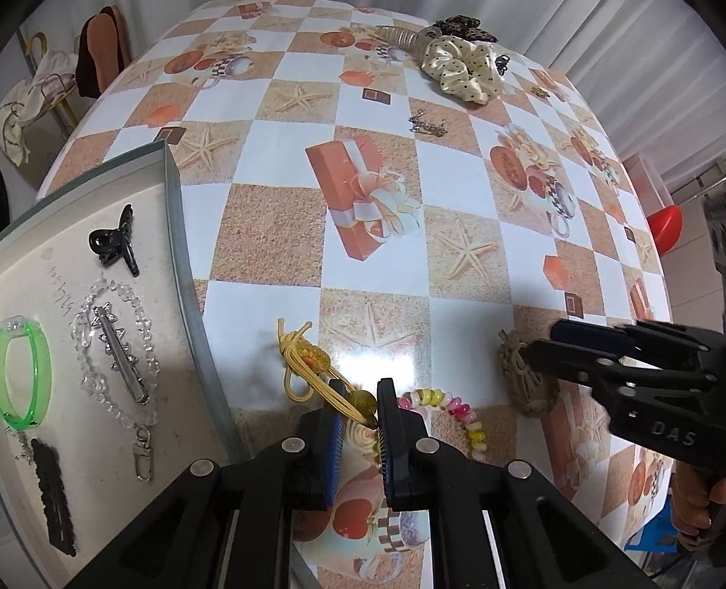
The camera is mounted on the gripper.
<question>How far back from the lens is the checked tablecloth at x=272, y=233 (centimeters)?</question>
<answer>16.7</answer>
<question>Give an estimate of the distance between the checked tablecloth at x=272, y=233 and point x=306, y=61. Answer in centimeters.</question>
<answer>20.9</answer>
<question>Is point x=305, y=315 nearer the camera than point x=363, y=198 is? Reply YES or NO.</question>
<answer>YES</answer>
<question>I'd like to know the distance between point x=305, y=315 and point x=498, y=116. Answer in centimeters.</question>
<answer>29.5</answer>
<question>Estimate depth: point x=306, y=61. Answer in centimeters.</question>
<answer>22.8</answer>
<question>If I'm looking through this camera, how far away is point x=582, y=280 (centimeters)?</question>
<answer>21.4</answer>
